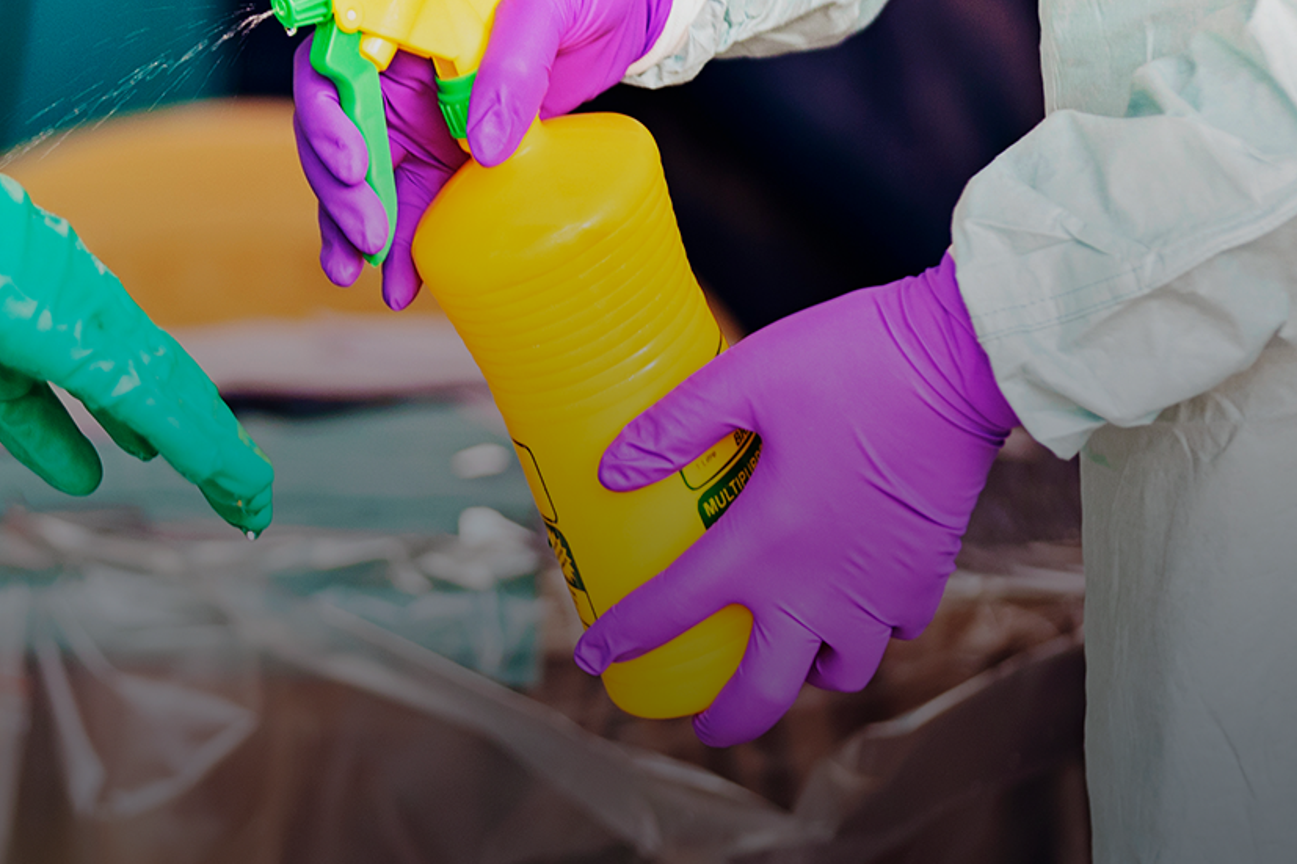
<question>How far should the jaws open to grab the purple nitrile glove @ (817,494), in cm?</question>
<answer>10.3 cm</answer>
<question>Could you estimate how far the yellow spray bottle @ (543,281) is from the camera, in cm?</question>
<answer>82.5 cm</answer>
